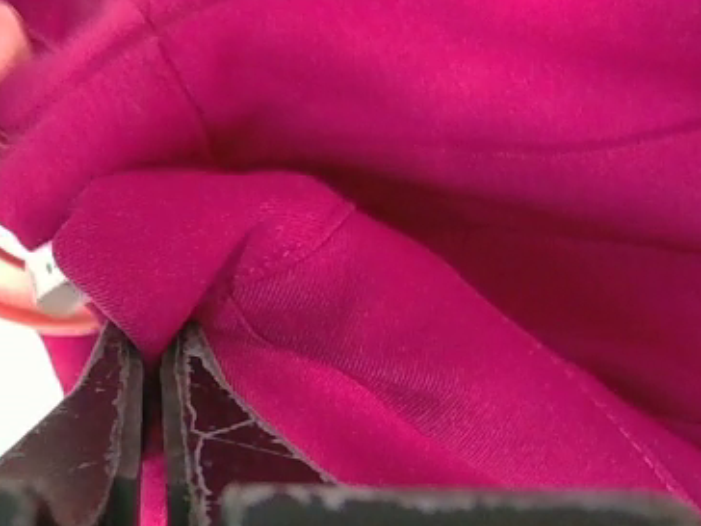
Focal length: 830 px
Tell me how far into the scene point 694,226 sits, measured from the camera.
0.183 metres.
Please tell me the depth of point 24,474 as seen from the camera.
0.076 metres.
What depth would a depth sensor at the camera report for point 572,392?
0.169 metres.
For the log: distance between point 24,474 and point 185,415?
0.023 metres.
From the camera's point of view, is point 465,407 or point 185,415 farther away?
Point 465,407.
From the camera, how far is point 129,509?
0.068 metres.
